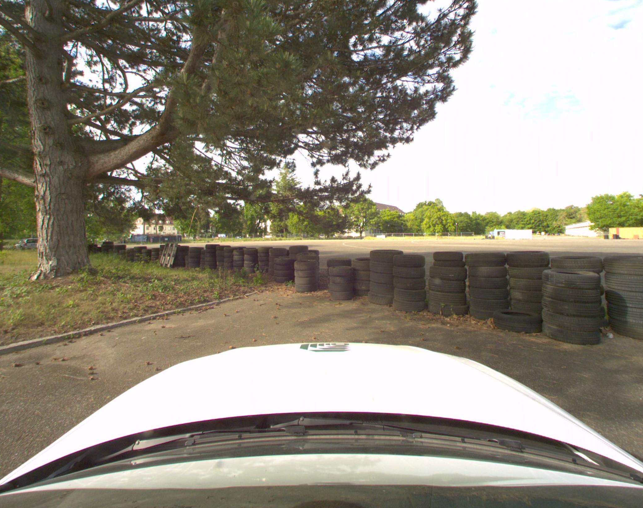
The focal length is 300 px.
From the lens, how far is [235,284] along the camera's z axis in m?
8.35

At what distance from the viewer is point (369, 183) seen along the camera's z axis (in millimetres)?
9923

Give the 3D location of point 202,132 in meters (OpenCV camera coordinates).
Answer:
(-1.19, -1.19, 2.90)

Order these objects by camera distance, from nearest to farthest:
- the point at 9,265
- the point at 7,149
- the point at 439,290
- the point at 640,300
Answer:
the point at 640,300 → the point at 439,290 → the point at 7,149 → the point at 9,265

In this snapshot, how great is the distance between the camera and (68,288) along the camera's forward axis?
638cm

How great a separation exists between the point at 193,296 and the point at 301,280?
8.75 ft

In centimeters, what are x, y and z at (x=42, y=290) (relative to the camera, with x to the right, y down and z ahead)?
(-583, 74, 636)

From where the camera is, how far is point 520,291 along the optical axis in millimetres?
5117

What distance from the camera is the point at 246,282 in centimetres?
932

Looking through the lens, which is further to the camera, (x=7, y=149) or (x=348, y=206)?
(x=7, y=149)

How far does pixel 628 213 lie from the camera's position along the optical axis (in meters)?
79.3

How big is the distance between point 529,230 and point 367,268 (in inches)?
3573

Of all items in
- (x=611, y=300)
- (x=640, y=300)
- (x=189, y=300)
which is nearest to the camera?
(x=640, y=300)

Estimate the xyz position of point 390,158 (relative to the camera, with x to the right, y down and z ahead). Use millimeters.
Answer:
(2120, -2893, 8953)

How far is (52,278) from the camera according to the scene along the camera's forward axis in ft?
23.2

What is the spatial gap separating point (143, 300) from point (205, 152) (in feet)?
11.7

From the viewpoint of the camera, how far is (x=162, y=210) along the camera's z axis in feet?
46.6

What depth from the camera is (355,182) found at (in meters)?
11.4

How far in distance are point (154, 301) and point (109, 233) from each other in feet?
35.3

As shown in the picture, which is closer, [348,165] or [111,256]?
[348,165]

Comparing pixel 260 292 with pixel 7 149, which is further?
pixel 7 149

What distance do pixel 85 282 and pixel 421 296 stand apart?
24.8ft

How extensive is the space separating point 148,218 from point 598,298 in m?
16.7
